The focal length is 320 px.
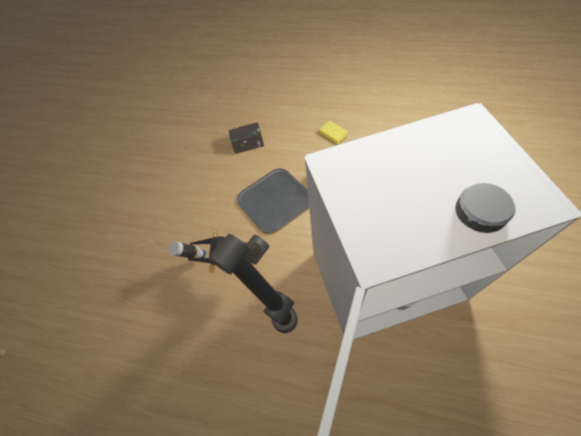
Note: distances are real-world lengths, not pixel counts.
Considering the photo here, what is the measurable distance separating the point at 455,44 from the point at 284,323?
154.1 cm

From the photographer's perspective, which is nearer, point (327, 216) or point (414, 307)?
point (327, 216)

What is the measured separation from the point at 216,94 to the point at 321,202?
45.94 inches

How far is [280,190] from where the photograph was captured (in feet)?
4.063

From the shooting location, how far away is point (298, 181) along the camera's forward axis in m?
1.240

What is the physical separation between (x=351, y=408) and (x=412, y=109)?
45.62 inches

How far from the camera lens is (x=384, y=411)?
0.855 m

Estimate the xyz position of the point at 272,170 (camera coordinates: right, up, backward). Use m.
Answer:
(-0.070, 0.188, -1.279)

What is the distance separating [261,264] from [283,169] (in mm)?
398

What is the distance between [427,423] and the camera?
2.731 ft

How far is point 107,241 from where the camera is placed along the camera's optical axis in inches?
47.37

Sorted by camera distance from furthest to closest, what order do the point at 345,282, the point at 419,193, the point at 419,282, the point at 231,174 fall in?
1. the point at 231,174
2. the point at 419,282
3. the point at 345,282
4. the point at 419,193

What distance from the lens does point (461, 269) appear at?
0.765 m

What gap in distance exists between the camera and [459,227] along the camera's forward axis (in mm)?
553

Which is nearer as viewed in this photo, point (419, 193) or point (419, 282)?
point (419, 193)

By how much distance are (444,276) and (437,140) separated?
1.047ft

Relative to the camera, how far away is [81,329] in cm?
104.5

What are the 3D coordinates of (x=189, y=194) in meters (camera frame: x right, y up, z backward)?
(-0.397, 0.091, -1.274)

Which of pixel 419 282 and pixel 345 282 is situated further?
pixel 419 282

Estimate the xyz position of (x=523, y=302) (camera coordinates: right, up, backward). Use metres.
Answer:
(0.686, -0.250, -0.955)

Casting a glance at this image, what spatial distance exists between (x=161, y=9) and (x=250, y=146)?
1.363 meters

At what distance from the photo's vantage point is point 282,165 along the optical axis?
1301mm

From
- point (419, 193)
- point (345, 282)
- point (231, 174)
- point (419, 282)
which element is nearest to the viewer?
point (419, 193)
